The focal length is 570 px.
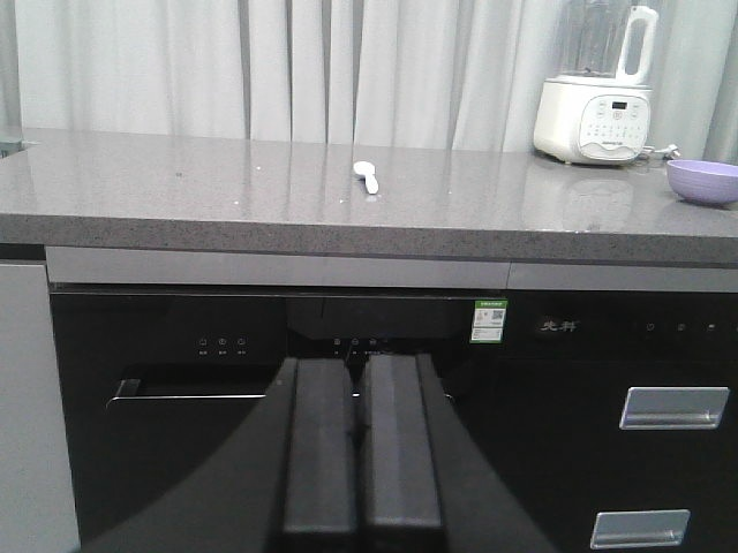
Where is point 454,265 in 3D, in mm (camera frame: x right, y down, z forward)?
(132, 17, 754)

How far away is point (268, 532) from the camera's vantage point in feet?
0.216

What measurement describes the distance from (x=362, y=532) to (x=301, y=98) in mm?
1260

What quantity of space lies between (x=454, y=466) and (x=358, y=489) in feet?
0.048

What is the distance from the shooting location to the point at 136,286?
2.371 ft

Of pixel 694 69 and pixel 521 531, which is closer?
pixel 521 531

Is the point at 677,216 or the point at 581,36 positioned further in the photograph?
the point at 581,36

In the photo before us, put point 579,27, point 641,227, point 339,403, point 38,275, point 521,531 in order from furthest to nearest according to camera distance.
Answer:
point 579,27, point 641,227, point 38,275, point 339,403, point 521,531

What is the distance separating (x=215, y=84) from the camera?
125.8 cm

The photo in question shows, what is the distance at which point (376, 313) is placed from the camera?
0.763 metres

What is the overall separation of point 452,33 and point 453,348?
0.772 m

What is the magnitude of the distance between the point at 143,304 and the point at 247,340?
0.139 meters

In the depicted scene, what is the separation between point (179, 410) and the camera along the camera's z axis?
76.7cm

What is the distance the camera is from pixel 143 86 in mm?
1258

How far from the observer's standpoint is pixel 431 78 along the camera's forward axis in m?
1.281

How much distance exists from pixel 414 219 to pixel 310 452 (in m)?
0.677

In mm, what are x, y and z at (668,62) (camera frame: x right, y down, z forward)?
(731, -446, 1342)

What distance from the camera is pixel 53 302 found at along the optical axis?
70.9 cm

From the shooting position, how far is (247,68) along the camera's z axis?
1261 mm

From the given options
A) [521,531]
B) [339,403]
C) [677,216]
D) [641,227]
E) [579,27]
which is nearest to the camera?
[521,531]

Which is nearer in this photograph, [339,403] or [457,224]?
[339,403]

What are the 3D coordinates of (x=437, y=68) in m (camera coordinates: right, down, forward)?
(0.182, -0.411, 1.268)

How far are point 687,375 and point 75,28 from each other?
132.1cm
